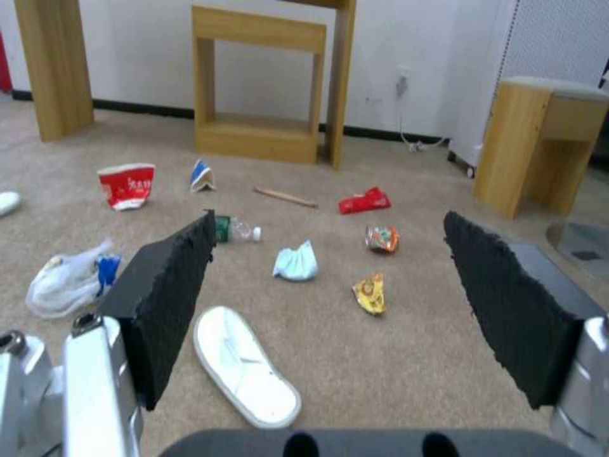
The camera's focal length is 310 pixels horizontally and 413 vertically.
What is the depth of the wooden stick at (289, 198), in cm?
119.3
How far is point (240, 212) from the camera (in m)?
1.041
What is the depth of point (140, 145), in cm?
147.4
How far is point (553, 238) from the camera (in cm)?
116.2
